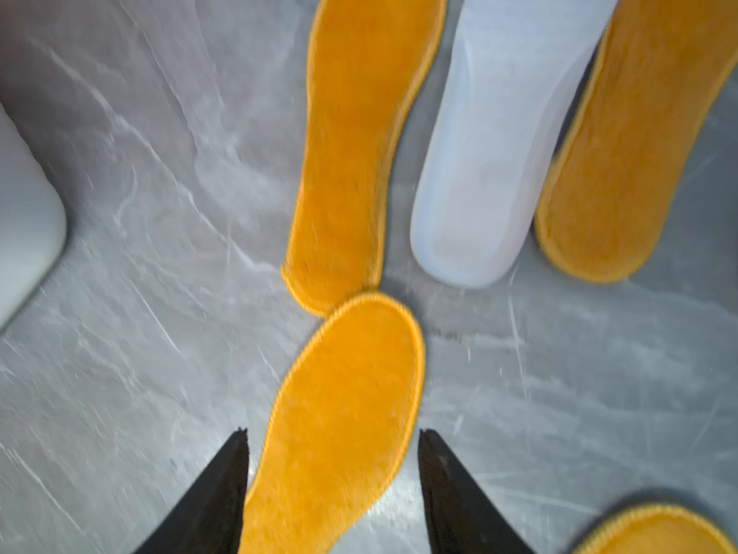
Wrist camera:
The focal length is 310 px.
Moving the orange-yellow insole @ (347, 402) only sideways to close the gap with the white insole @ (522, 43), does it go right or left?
right
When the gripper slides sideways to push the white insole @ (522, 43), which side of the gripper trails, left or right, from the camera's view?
left
